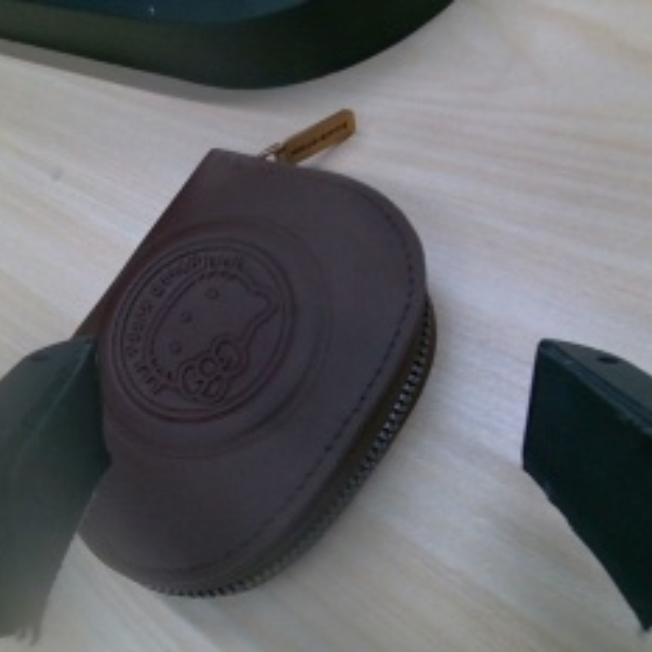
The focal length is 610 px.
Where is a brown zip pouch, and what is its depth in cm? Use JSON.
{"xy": [258, 323], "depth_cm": 14.6}
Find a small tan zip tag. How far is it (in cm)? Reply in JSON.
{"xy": [328, 132], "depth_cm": 18.4}
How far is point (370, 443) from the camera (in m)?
0.134
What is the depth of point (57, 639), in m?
0.164
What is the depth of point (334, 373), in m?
0.134
